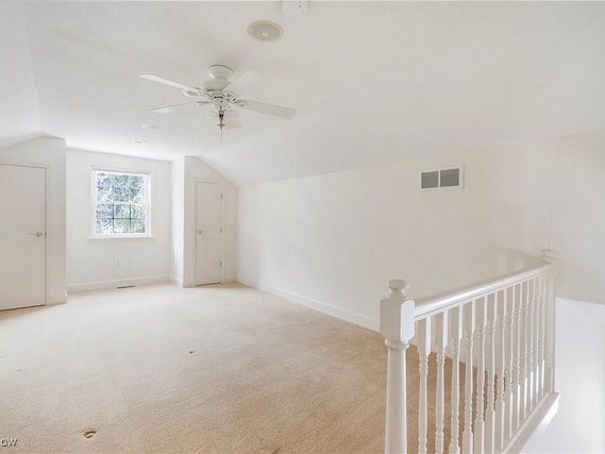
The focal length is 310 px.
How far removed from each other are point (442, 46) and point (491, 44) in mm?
278

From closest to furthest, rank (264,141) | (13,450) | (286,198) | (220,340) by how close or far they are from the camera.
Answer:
(13,450) < (220,340) < (264,141) < (286,198)

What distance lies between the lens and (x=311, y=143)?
12.5 ft

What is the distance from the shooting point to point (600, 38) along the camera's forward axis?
5.67 ft

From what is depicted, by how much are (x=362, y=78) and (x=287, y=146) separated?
1.77m

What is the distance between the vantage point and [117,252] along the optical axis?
18.5 feet

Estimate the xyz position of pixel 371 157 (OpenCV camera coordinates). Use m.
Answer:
(0.80, -0.80, 3.62)

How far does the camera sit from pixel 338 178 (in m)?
4.19

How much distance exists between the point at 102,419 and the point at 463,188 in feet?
11.2

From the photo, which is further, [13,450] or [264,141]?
[264,141]

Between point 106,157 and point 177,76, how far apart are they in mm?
3930

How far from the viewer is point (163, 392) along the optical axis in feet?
7.71

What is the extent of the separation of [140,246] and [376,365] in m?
4.95

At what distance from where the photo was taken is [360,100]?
2.82 metres

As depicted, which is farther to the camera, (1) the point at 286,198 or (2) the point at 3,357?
(1) the point at 286,198

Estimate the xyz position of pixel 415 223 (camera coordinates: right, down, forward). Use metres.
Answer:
(1.21, -0.03, 3.37)

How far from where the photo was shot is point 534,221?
256 centimetres

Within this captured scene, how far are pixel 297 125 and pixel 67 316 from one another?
151 inches

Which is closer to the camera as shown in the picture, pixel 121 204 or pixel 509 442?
pixel 509 442

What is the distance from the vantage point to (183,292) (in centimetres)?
533

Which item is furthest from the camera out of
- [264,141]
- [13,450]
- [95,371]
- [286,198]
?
[286,198]

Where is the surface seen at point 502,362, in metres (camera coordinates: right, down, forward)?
(1.11, 0.75, 1.75)

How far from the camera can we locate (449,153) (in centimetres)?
309
